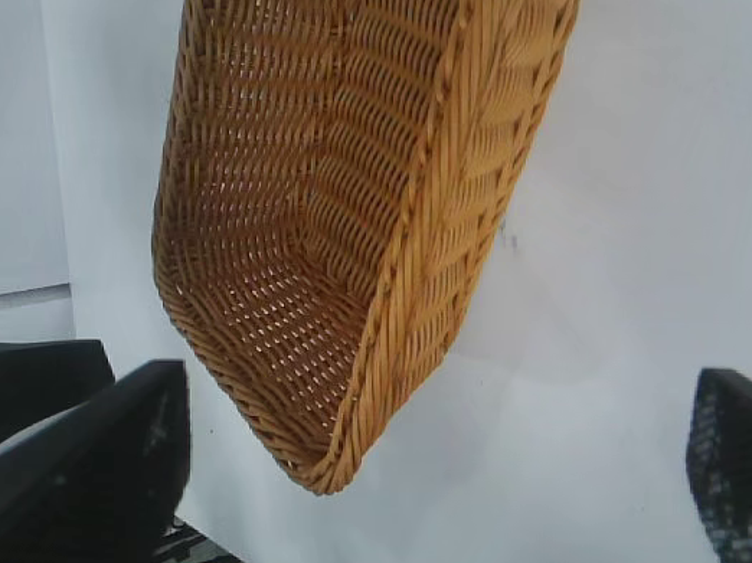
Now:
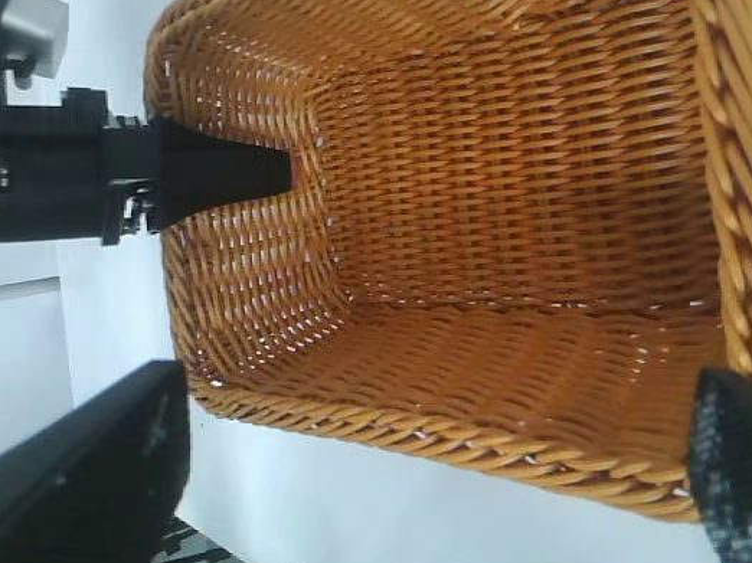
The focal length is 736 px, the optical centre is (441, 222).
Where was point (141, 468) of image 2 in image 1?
on the gripper
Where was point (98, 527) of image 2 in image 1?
on the gripper
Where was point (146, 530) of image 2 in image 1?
on the gripper
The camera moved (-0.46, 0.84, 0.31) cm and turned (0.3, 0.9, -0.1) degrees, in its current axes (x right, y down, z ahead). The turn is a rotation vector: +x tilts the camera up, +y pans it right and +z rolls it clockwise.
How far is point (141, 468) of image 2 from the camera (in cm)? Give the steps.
Same point in image 1: it moves with the camera, so can't triangulate
Depth ≈ 10.1 cm
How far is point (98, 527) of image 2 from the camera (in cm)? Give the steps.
Same point in image 1: it moves with the camera, so can't triangulate
Depth ≈ 9.0 cm
